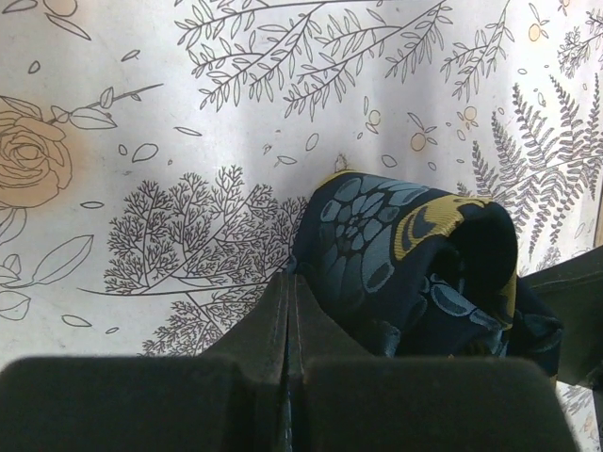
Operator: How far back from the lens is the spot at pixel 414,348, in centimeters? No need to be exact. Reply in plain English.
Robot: The spot at pixel 414,348 appears at a camera distance of 12 cm.
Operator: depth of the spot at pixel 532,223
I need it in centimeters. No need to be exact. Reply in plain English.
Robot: The spot at pixel 532,223 appears at a camera distance of 23 cm.
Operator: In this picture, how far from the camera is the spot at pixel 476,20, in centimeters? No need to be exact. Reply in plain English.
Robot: From where the picture was taken, the spot at pixel 476,20 is about 18 cm away.
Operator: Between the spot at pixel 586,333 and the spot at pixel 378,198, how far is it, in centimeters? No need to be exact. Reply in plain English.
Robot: The distance from the spot at pixel 378,198 to the spot at pixel 586,333 is 10 cm.
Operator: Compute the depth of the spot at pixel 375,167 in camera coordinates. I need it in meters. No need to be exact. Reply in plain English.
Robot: Measured from the camera, the spot at pixel 375,167 is 0.17 m away.
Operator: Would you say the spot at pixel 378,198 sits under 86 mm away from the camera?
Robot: No
